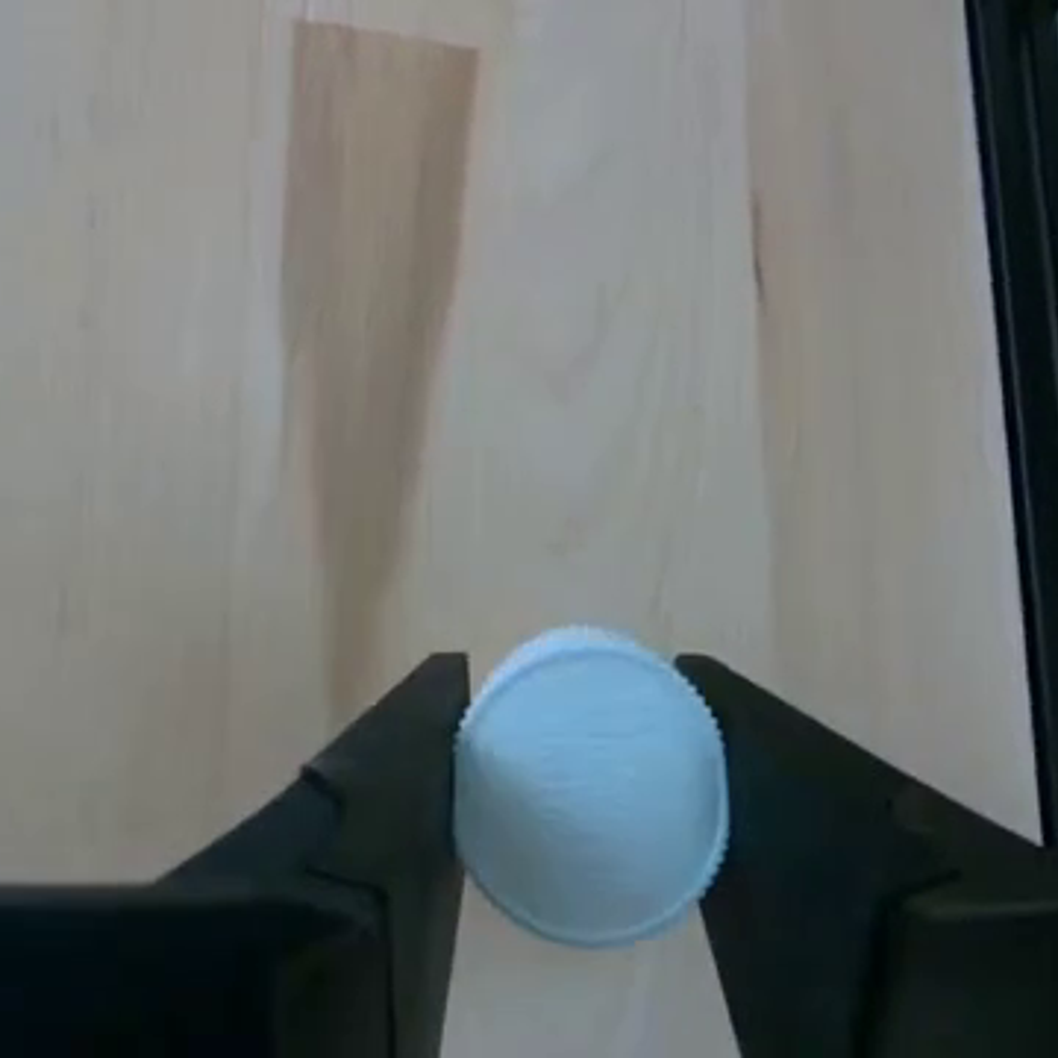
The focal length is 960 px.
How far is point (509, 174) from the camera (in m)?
0.162
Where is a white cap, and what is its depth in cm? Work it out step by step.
Position in the image: (589, 750)
Edge pixels: (592, 630), (592, 944)
Apparent size = 944 - 630 = 314 px
Actual size ≈ 2.7 cm
Distance = focal length * actual size / apparent size = 960 * 2.7 / 314 = 8.3 cm
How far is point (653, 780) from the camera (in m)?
0.083
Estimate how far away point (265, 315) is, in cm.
14.8
